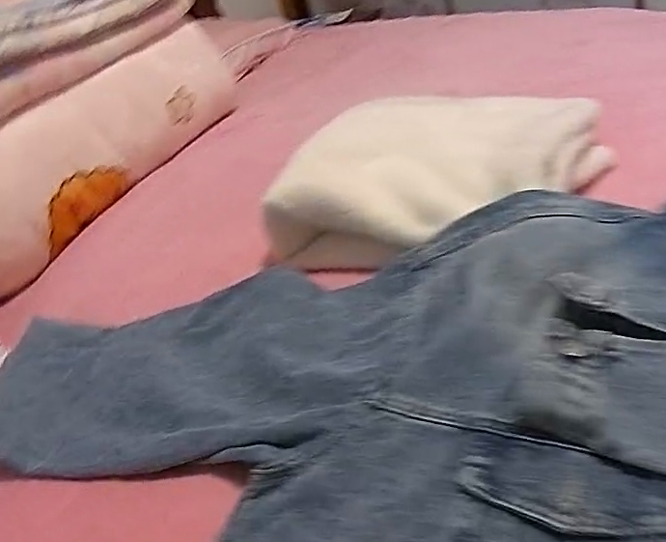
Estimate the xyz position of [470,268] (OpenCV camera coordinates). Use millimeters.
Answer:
(99, -3, 421)

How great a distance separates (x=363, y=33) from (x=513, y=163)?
1.16 m

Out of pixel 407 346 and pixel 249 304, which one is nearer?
pixel 407 346

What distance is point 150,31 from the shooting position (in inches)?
37.09

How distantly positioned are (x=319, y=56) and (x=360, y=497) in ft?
4.15

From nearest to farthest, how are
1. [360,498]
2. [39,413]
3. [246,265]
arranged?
[360,498] < [39,413] < [246,265]

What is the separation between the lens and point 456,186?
49.4 centimetres

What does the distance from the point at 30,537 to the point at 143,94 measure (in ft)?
2.44

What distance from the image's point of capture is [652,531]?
0.24 m

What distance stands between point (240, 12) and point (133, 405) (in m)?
2.07

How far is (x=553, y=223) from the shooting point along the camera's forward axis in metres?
0.42

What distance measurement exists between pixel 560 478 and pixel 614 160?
412 mm

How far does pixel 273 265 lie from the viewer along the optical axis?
561 millimetres

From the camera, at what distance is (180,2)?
0.99 meters

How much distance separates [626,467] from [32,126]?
827mm

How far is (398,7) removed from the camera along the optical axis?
2248mm

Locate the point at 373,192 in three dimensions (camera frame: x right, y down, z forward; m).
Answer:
(0.033, -0.068, 0.510)

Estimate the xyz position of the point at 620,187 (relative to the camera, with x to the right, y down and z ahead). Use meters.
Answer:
(0.269, -0.093, 0.524)

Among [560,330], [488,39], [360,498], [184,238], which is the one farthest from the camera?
[488,39]

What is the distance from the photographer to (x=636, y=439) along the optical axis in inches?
11.05

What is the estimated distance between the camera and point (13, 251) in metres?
0.72

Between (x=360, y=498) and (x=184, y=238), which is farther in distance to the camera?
(x=184, y=238)

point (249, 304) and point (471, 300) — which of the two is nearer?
point (471, 300)
